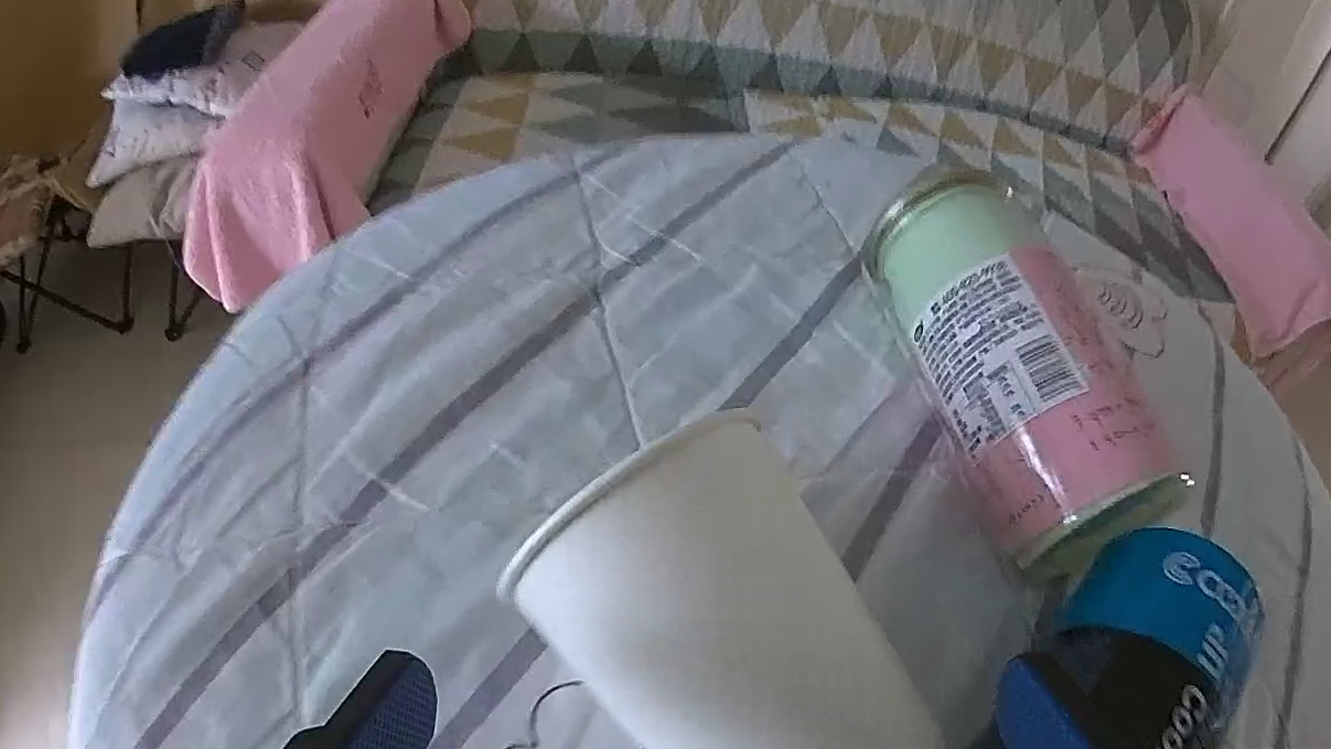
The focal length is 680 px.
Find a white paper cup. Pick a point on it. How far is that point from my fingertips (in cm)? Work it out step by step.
Where the fingertips would meet: pixel (710, 638), depth ≈ 13.1 cm
White paper cup: pixel (686, 582), depth ≈ 12.6 cm
Ahead = object depth − fingertip depth = 12.6 − 13.1 = -0.5 cm
Right of the fingertips ≈ -0.4 cm
Down from the fingertips ≈ -1.2 cm
Straight-line distance = √(ahead² + right² + down²) = √((-0.5)² + (-0.4)² + (-1.2)²) = 1.4 cm
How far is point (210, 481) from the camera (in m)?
0.18
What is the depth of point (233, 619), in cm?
15.8
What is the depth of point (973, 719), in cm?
17.9
